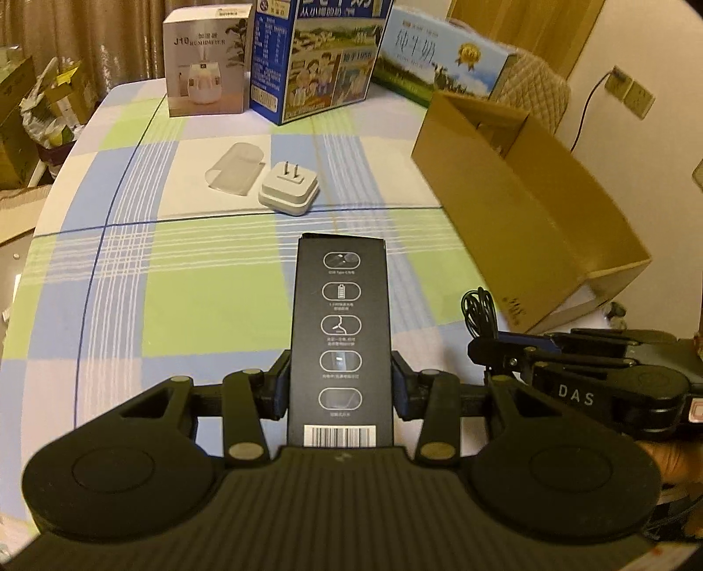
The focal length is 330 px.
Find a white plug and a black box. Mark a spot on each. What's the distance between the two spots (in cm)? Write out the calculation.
White plug: at (289, 189), depth: about 37.1 cm
Black box: at (340, 405), depth: about 12.0 cm
Gap in the image plane: about 16.5 cm
Depth gap = 37.1 - 12.0 = 25.1 cm
Straight-line distance = sqrt(gap in the image plane^2 + depth gap^2) = sqrt(16.5^2 + 25.1^2) = 30.0 cm
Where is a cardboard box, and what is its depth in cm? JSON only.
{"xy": [552, 248], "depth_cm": 27.0}
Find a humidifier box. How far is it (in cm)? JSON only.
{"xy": [206, 40], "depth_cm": 36.7}
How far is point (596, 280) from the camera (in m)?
0.246
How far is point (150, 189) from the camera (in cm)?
36.8
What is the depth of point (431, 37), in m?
0.520
